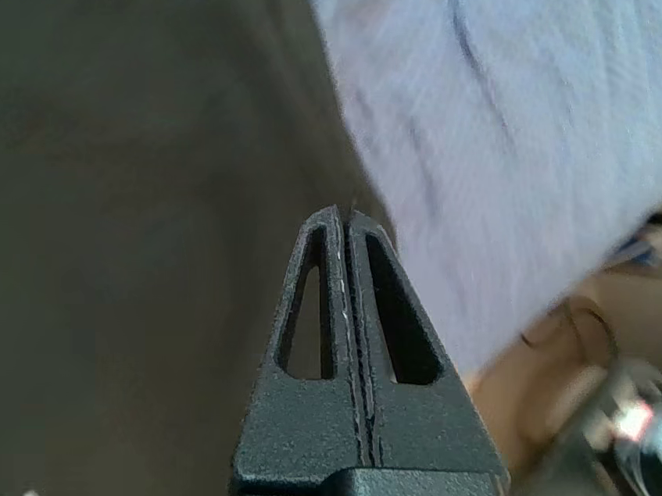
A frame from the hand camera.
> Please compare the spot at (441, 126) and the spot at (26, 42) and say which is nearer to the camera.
spot at (26, 42)
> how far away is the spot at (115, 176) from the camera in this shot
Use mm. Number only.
196
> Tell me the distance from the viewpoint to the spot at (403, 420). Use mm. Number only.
78
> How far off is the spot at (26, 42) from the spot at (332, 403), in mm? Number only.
183
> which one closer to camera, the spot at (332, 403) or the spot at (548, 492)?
spot at (332, 403)
